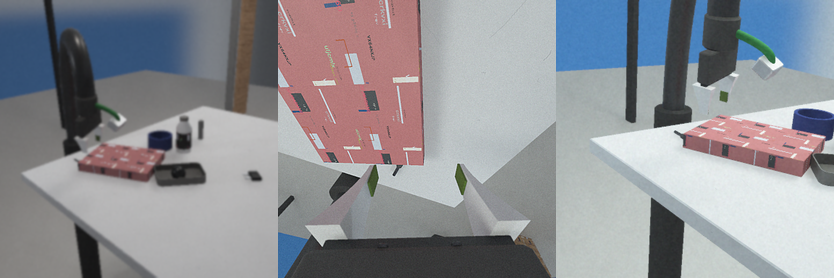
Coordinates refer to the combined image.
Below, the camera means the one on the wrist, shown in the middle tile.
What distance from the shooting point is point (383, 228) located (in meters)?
2.342

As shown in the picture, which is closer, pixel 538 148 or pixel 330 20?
pixel 330 20

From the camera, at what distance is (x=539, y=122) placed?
0.174 m

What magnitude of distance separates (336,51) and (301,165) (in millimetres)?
1945

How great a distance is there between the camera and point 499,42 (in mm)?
131

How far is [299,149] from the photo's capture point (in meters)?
0.249

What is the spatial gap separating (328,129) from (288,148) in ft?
0.490

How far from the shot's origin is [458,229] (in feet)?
6.811

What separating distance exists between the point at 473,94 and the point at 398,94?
0.094 metres

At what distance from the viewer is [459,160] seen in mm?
226

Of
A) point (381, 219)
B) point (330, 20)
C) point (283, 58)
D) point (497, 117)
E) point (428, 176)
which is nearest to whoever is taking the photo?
point (330, 20)

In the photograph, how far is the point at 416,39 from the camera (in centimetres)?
11.2

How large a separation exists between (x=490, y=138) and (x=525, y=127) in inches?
1.76

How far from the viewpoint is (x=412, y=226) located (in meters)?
2.189

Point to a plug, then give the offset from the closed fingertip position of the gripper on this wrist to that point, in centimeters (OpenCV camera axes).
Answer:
[397, 169], offset (-3.6, 2.9, 12.7)

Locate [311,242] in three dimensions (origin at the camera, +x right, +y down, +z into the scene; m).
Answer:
(-0.169, 0.165, 0.208)

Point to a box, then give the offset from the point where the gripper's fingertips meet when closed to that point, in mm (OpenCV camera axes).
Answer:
[354, 78], offset (-65, -91, 20)

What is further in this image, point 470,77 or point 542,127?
point 542,127

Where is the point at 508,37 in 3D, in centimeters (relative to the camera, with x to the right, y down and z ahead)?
(9.0, -10.0, 12.8)
